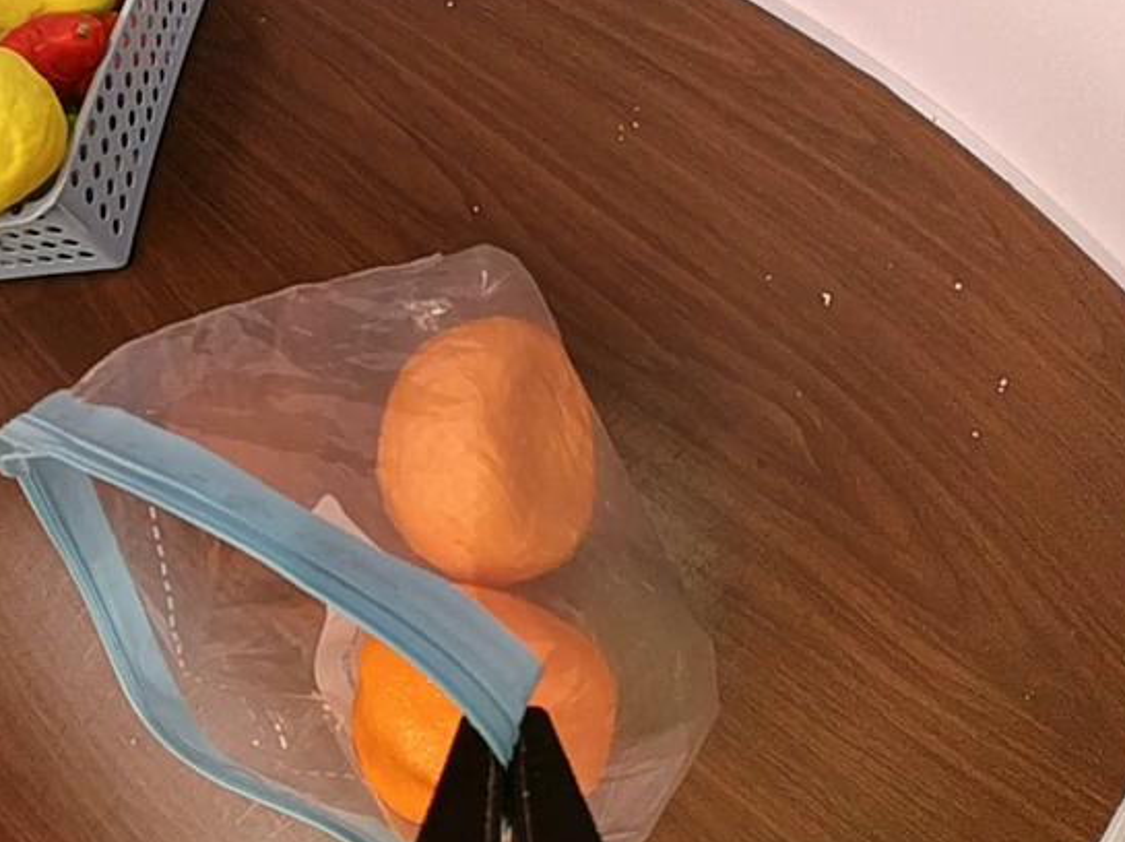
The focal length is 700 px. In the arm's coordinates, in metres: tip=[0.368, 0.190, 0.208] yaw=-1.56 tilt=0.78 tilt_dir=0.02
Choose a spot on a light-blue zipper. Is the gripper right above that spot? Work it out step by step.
Light-blue zipper: pixel (418, 622)
Spot straight below the gripper: (520, 663)
Offset right in the image ≈ -0.012 m
Offset up in the image ≈ 0.017 m
Image right, in the arm's axes = (cos(yaw), sin(yaw)) = (cos(-1.56), sin(-1.56)) = (0.011, -1.000)
Image up, in the arm's axes = (-sin(yaw), cos(yaw)) = (1.000, 0.011)
Move = offset right * image right + offset up * image up = -0.012 * (0.011, -1.000) + 0.017 * (1.000, 0.011) = (0.017, 0.012) m
New position = tip + move = (0.368, 0.190) + (0.017, 0.012) = (0.385, 0.202) m
Distance to move = sqrt(0.017^2 + 0.012^2) = 0.021 m
Lined up (within 0.02 m)? 0.021 >= 0.02, so no
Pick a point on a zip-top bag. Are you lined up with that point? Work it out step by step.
Zip-top bag: pixel (279, 549)
Spot straight below the gripper: (520, 663)
Offset right in the image ≈ -0.030 m
Offset up in the image ≈ 0.026 m
Image right, in the arm's axes = (cos(yaw), sin(yaw)) = (cos(-1.56), sin(-1.56)) = (0.011, -1.000)
Image up, in the arm's axes = (-sin(yaw), cos(yaw)) = (1.000, 0.011)
Move = offset right * image right + offset up * image up = -0.030 * (0.011, -1.000) + 0.026 * (1.000, 0.011) = (0.026, 0.030) m
New position = tip + move = (0.368, 0.190) + (0.026, 0.030) = (0.394, 0.220) m
Distance to move = sqrt(0.026^2 + 0.030^2) = 0.040 m
Lined up (within 0.02 m)? 0.040 >= 0.02, so no
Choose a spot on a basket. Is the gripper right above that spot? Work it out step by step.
Basket: pixel (77, 230)
Spot straight below the gripper: (520, 663)
Offset right in the image ≈ -0.208 m
Offset up in the image ≈ 0.186 m
Image right, in the arm's axes = (cos(yaw), sin(yaw)) = (cos(-1.56), sin(-1.56)) = (0.011, -1.000)
Image up, in the arm's axes = (-sin(yaw), cos(yaw)) = (1.000, 0.011)
Move = offset right * image right + offset up * image up = -0.208 * (0.011, -1.000) + 0.186 * (1.000, 0.011) = (0.184, 0.210) m
New position = tip + move = (0.368, 0.190) + (0.184, 0.210) = (0.552, 0.400) m
Distance to move = sqrt(0.184^2 + 0.210^2) = 0.279 m
Lined up (within 0.02 m)? 0.279 >= 0.02, so no
